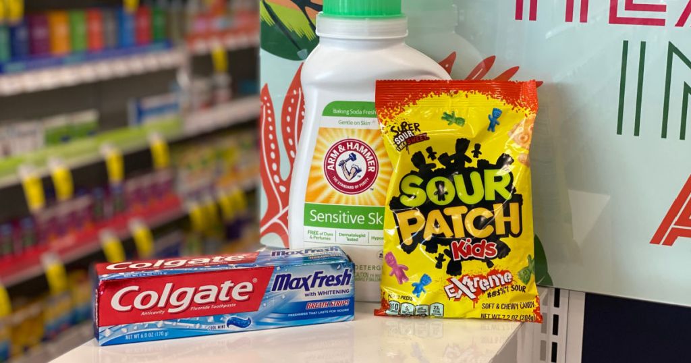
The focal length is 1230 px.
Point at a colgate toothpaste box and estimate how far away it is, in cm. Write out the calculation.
Location: (220, 295)
Edges: (94, 305), (353, 282)
Span in pixels = sqrt((353 - 94)**2 + (305 - 282)**2) = 260 px
Physical span ~ 21.5 cm
Distance = focal length * physical span / span in pixels = 1230 * 21.5 / 260 = 101.7 cm
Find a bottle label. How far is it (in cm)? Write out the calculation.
Location: (347, 178)
Edges: (343, 243), (352, 102)
Span in pixels = sqrt((352 - 343)**2 + (243 - 102)**2) = 141 px
Physical span ~ 12.2 cm
Distance = focal length * physical span / span in pixels = 1230 * 12.2 / 141 = 106.4 cm
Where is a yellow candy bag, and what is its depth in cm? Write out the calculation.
Location: (458, 199)
Edges: (454, 81), (464, 315)
Span in pixels = sqrt((464 - 454)**2 + (315 - 81)**2) = 234 px
Physical span ~ 19.8 cm
Distance = focal length * physical span / span in pixels = 1230 * 19.8 / 234 = 104.1 cm
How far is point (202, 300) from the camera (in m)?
1.009
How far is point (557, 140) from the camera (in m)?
1.084
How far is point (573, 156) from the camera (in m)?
1.081
